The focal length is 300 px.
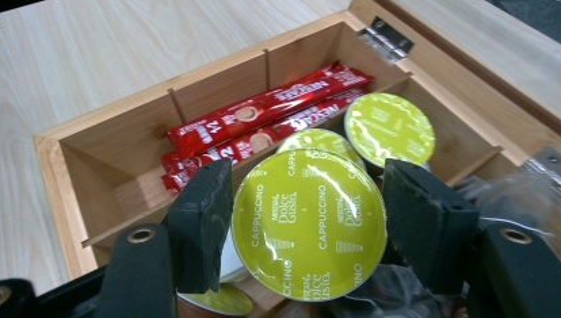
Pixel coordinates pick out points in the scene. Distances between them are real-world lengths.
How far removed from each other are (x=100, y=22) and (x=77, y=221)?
11.56 inches

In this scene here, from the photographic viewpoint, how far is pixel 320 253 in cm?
8.4

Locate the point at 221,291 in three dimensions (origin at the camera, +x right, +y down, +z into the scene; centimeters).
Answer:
(-3.1, 7.0, 15.5)

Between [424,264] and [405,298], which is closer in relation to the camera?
[424,264]

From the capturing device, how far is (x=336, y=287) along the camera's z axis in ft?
0.268

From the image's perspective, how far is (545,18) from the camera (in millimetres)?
1382

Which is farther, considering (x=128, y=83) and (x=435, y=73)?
(x=128, y=83)

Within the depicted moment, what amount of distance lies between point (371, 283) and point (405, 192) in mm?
79

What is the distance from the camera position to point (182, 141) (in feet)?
0.628

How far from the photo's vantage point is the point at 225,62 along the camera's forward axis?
0.197 metres

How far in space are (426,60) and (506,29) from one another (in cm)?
23.8

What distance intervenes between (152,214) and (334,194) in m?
0.094

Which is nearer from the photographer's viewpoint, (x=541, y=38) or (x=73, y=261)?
(x=73, y=261)

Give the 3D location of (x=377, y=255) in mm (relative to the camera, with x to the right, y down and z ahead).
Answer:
(28, 27, 83)

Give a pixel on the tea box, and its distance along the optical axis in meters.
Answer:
(56, 153), 0.160 meters

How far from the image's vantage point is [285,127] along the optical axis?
0.198m

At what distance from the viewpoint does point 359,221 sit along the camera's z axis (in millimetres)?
85

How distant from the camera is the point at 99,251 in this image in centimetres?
14.0
